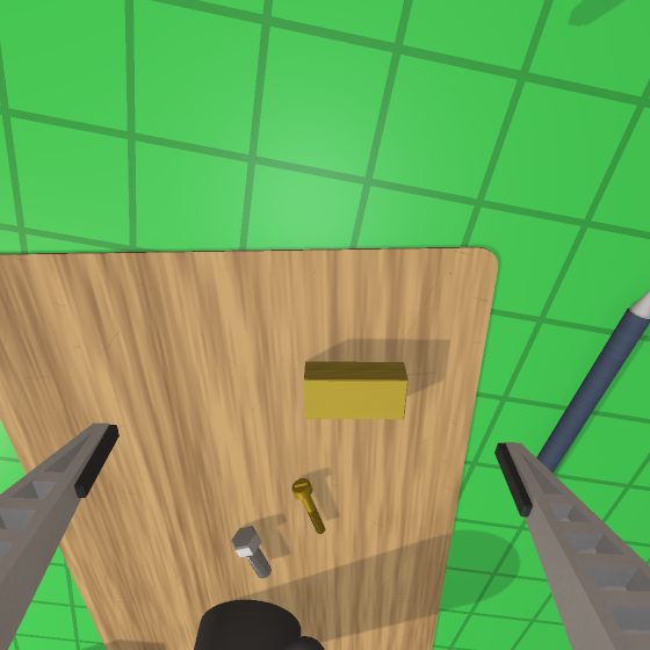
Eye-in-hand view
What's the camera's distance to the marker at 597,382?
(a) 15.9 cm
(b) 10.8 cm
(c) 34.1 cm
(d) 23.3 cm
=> d
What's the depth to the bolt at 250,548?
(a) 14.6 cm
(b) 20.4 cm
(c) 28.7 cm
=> c
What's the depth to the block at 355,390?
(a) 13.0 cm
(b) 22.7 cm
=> b
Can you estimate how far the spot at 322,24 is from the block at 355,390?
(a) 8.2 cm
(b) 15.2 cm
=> b
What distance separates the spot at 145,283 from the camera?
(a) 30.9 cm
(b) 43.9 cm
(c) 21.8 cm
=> c
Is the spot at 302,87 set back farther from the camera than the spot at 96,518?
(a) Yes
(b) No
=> b
